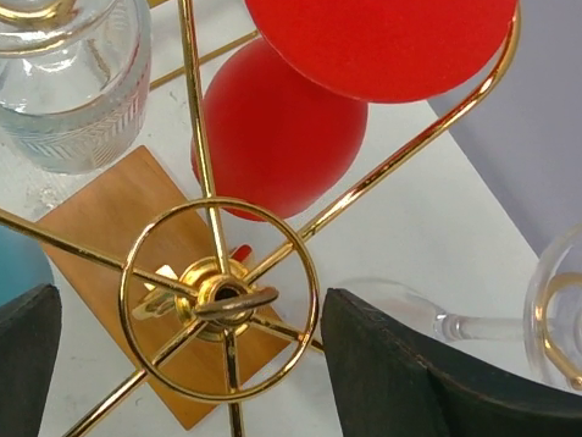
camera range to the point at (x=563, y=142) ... 47.2 centimeters
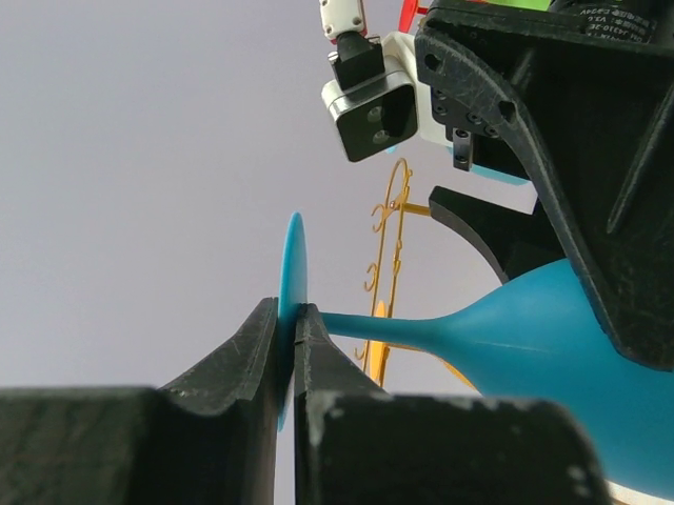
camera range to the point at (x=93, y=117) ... 50.0 centimeters
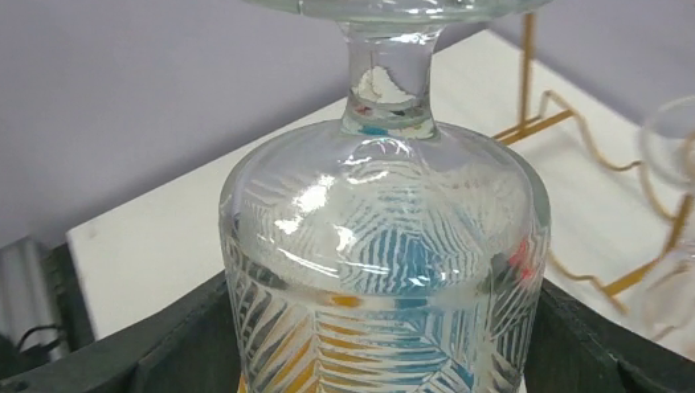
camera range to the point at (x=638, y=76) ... 70.4 centimeters
